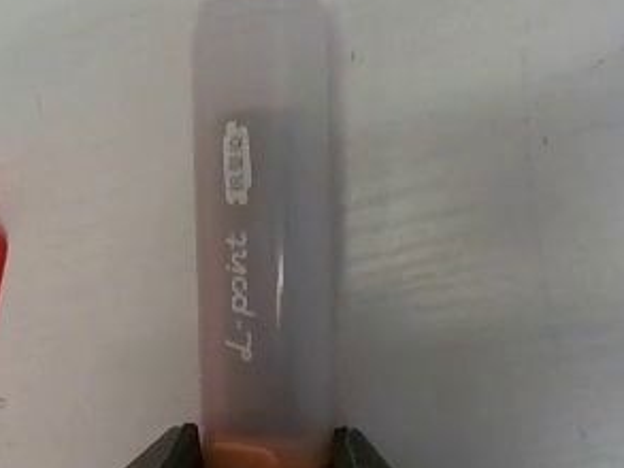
How far is the highlighter @ 263,256 from me, looking through this camera? No need to be exact.
Answer:
0.14 meters.
How far off is the spot at 569,149 from whoever took this picture? No need to be exact.
Answer:
0.14 meters.
Checking: how far is the spot at 329,41 from my camera right now? No need to be exact.
Answer:
0.15 meters.
